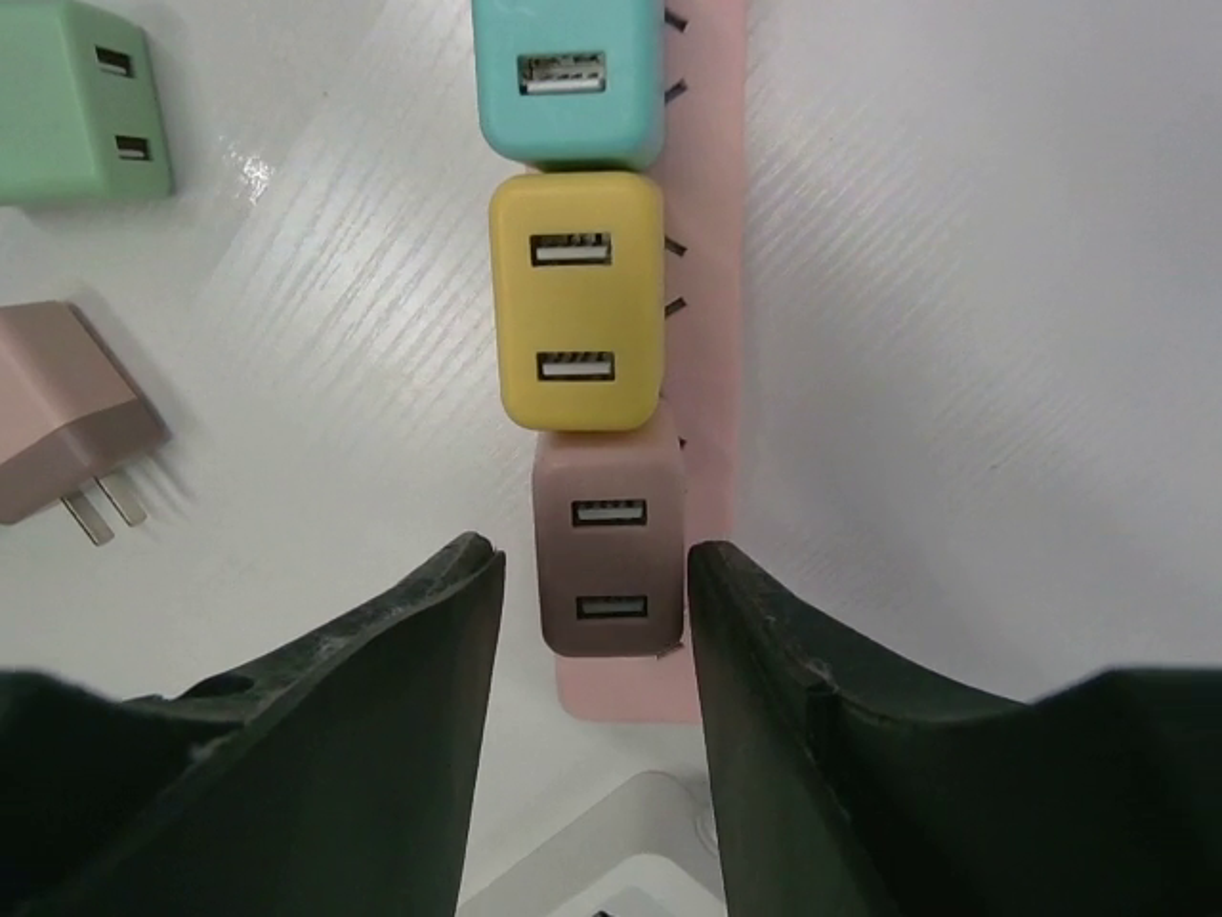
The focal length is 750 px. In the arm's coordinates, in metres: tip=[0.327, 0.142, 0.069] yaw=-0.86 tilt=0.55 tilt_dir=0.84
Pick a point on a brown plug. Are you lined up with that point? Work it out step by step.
Brown plug: at (606, 547)
Spot straight below the gripper: (593, 546)
Gap right in the image ≈ 0.004 m
Gap up in the image ≈ 0.010 m
Image right, in the arm's axes = (cos(yaw), sin(yaw)) = (cos(-0.86), sin(-0.86)) = (0.652, -0.758)
Image up, in the arm's axes = (-sin(yaw), cos(yaw)) = (0.758, 0.652)
Move = gap right · image right + gap up · image up = 0.004 · (0.652, -0.758) + 0.010 · (0.758, 0.652) = (0.010, 0.003) m
Goal = tip + move = (0.327, 0.142) + (0.010, 0.003) = (0.337, 0.145) m
Length of the move = √(0.010² + 0.003²) = 0.010 m
Lined up (within 0.02 m)? 0.010 < 0.02, so yes
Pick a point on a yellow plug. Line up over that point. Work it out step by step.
Yellow plug: at (579, 298)
Spot straight below the gripper: (593, 546)
Gap right in the image ≈ 0.000 m
Gap up in the image ≈ 0.052 m
Image right, in the arm's axes = (cos(yaw), sin(yaw)) = (cos(-0.86), sin(-0.86)) = (0.652, -0.758)
Image up, in the arm's axes = (-sin(yaw), cos(yaw)) = (0.758, 0.652)
Move = gap right · image right + gap up · image up = 0.000 · (0.652, -0.758) + 0.052 · (0.758, 0.652) = (0.039, 0.034) m
Goal = tip + move = (0.327, 0.142) + (0.039, 0.034) = (0.366, 0.176) m
Length of the move = √(0.039² + 0.034²) = 0.052 m
Lined up before moving (within 0.02 m)? 0.052 ≥ 0.02, so no
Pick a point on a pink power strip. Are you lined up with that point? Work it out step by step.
Pink power strip: at (711, 230)
Spot straight below the gripper: (593, 546)
Gap right in the image ≈ 0.022 m
Gap up in the image ≈ 0.060 m
Image right, in the arm's axes = (cos(yaw), sin(yaw)) = (cos(-0.86), sin(-0.86)) = (0.652, -0.758)
Image up, in the arm's axes = (-sin(yaw), cos(yaw)) = (0.758, 0.652)
Move = gap right · image right + gap up · image up = 0.022 · (0.652, -0.758) + 0.060 · (0.758, 0.652) = (0.060, 0.022) m
Goal = tip + move = (0.327, 0.142) + (0.060, 0.022) = (0.387, 0.164) m
Length of the move = √(0.060² + 0.022²) = 0.064 m
Lined up (within 0.02 m)? 0.064 ≥ 0.02, so no
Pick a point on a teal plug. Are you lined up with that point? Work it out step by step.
Teal plug: at (571, 77)
Spot straight below the gripper: (593, 546)
Gap right in the image ≈ -0.002 m
Gap up in the image ≈ 0.082 m
Image right, in the arm's axes = (cos(yaw), sin(yaw)) = (cos(-0.86), sin(-0.86)) = (0.652, -0.758)
Image up, in the arm's axes = (-sin(yaw), cos(yaw)) = (0.758, 0.652)
Move = gap right · image right + gap up · image up = -0.002 · (0.652, -0.758) + 0.082 · (0.758, 0.652) = (0.061, 0.055) m
Goal = tip + move = (0.327, 0.142) + (0.061, 0.055) = (0.388, 0.197) m
Length of the move = √(0.061² + 0.055²) = 0.082 m
Lined up (within 0.02 m)? 0.082 ≥ 0.02, so no
